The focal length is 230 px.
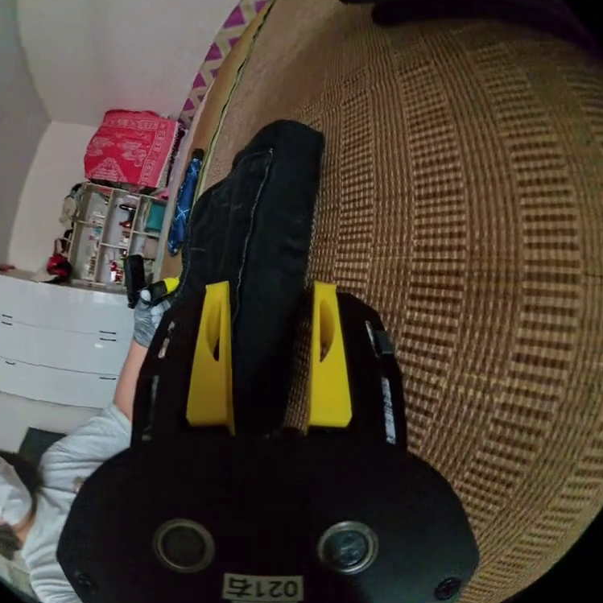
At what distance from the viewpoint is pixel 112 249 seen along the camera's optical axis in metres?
2.422

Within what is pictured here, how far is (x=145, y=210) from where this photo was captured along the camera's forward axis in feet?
8.313

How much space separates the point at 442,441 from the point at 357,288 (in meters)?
0.138

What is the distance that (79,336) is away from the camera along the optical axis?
1920mm

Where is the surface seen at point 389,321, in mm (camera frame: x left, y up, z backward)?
(-68, -16, -173)

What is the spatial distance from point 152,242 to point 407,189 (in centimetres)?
338.8

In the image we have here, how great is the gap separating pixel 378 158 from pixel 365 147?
24mm

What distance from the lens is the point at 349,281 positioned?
0.206 m

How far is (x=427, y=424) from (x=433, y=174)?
0.181 meters

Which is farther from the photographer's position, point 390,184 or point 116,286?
point 116,286

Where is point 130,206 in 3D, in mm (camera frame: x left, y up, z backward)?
(2287, 1266, -2368)

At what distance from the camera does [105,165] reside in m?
1.835

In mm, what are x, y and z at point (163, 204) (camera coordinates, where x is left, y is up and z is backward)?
(1869, 1317, -2606)

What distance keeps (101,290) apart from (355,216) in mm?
3087

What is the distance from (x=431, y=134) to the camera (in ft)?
0.461

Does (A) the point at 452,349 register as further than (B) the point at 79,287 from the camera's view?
No

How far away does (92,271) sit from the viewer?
2307 millimetres

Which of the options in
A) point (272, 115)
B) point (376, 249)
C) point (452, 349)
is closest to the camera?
point (452, 349)

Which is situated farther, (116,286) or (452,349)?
(116,286)

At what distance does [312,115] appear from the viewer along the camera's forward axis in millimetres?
256

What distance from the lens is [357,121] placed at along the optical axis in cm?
20.1

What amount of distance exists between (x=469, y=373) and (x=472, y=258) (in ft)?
0.237

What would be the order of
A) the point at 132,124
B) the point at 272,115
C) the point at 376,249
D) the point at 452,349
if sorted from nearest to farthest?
the point at 452,349, the point at 376,249, the point at 272,115, the point at 132,124
